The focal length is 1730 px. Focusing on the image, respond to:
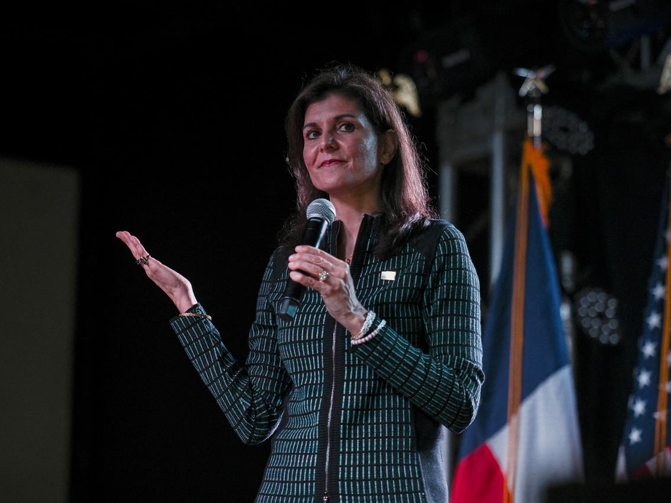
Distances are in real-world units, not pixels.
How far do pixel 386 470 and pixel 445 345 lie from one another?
24cm

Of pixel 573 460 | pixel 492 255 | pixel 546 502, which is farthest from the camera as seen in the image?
pixel 492 255

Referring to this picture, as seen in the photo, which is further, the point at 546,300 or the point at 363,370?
the point at 546,300

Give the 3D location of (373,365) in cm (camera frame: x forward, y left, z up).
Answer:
(272, -6, -18)

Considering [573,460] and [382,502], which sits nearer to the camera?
[382,502]

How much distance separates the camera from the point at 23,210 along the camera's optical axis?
305 inches

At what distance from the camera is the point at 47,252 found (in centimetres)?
784

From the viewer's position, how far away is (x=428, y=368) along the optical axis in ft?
9.07

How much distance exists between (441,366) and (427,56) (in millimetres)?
4974

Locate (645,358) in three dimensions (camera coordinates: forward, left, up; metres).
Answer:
(6.54, -1.17, -0.40)

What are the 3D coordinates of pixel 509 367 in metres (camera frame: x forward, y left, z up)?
(7.22, -0.72, -0.48)

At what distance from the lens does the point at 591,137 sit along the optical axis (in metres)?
7.96

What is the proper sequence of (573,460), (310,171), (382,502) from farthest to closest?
1. (573,460)
2. (310,171)
3. (382,502)

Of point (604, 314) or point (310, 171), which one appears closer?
point (310, 171)

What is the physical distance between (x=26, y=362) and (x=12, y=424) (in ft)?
0.98

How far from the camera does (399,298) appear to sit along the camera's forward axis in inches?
119

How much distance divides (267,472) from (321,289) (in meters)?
0.65

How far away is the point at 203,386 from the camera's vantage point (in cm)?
767

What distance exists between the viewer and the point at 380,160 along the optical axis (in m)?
3.43

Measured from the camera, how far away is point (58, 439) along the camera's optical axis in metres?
7.77

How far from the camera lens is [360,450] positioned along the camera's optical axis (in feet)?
9.44

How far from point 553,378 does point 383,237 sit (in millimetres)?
3987

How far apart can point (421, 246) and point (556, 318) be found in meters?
4.12
